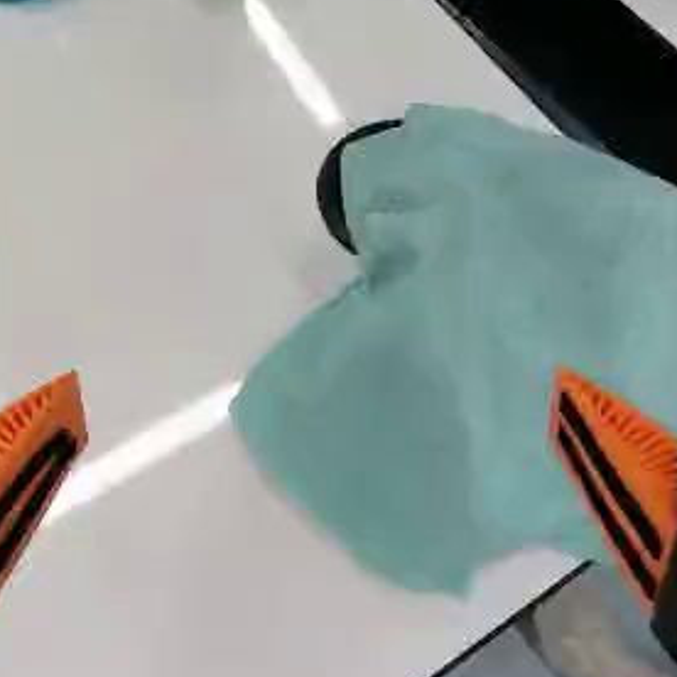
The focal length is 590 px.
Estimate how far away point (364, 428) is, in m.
0.245
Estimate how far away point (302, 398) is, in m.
0.252
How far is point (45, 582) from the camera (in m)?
0.246
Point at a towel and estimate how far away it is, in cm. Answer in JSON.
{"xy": [523, 253], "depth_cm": 25.0}
